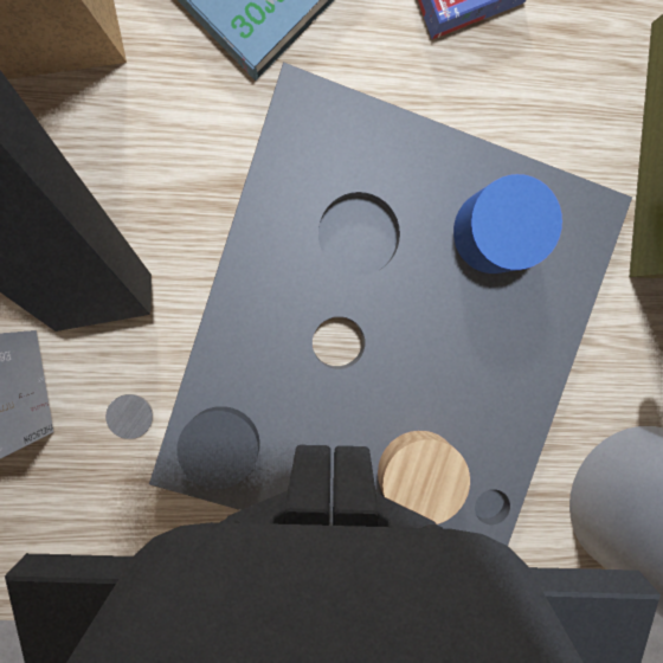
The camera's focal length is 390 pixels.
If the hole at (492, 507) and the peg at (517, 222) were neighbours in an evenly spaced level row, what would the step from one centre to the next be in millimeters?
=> 143
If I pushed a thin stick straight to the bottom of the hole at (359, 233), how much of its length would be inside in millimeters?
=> 7
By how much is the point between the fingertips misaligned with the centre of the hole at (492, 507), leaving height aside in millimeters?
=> 106
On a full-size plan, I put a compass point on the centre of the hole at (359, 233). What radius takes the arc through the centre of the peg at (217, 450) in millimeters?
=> 124
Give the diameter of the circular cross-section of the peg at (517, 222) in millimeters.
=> 42
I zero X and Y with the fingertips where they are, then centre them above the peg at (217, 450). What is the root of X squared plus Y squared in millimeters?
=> 53
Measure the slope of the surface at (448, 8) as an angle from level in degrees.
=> 0
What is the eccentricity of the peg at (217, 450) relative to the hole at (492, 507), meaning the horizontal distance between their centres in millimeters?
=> 145
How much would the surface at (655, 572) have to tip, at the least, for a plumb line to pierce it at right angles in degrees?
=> 90
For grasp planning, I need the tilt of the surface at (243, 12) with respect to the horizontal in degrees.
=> 0
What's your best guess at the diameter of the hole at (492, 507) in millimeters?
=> 19
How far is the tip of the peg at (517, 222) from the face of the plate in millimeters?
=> 22
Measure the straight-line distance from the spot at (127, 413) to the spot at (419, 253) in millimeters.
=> 168
